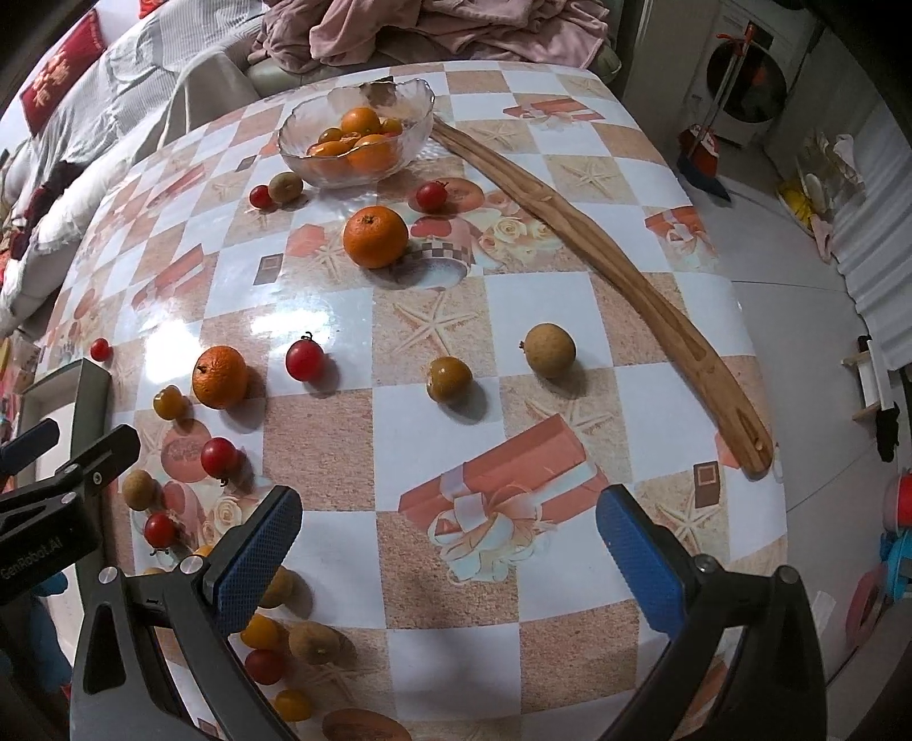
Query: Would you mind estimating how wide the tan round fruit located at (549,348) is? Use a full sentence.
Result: The width of the tan round fruit located at (549,348) is 0.026 m.
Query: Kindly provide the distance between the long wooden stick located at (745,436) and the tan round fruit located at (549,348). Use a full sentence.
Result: The Euclidean distance from the long wooden stick located at (745,436) to the tan round fruit located at (549,348) measures 0.134 m.
